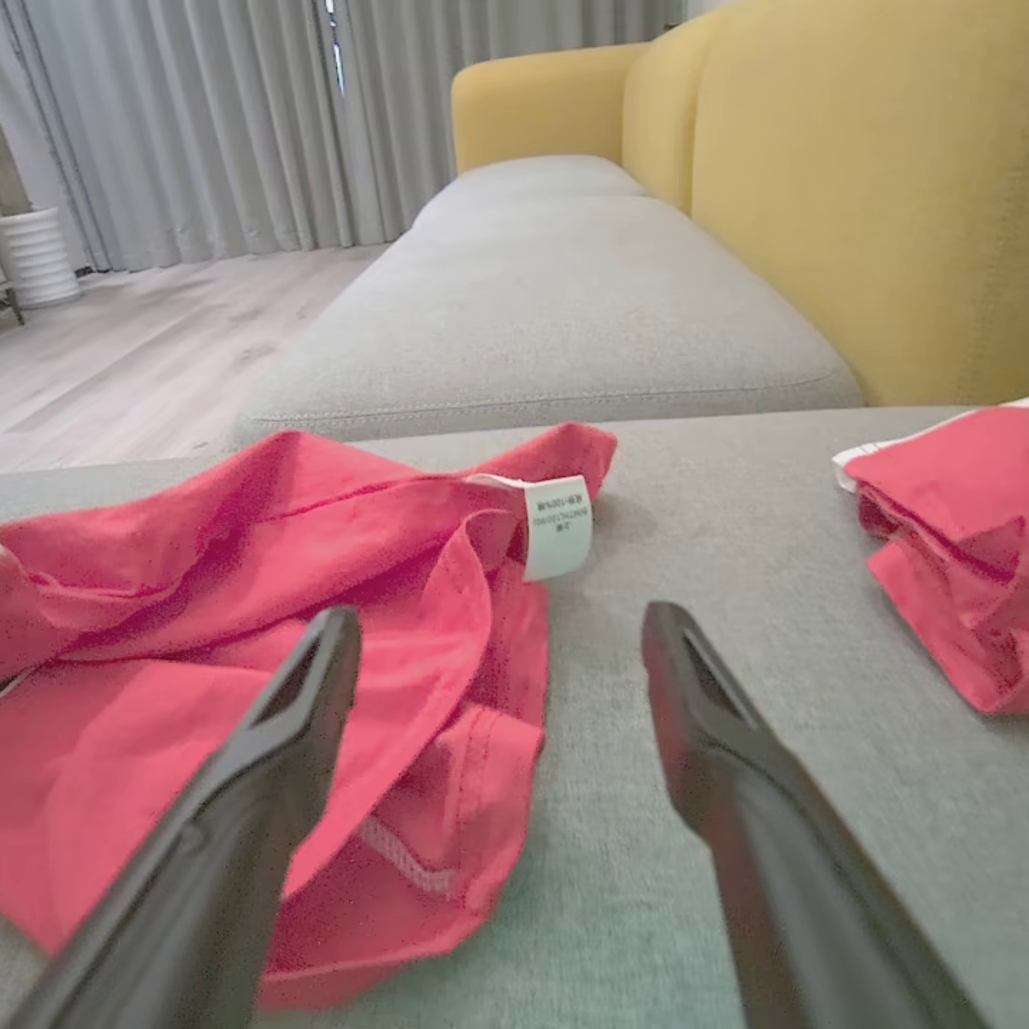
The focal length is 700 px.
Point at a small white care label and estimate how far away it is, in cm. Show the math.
Position in the image: (556, 498)
Endpoints: (531, 483), (531, 580)
Size in the image = 580 - 483 = 97 px
Actual size ≈ 3.2 cm
Depth = focal length · actual size / size in the image = 700 · 3.2 / 97 = 23.1 cm
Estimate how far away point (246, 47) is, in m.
3.034
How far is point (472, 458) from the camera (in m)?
0.373
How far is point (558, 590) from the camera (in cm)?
25.5
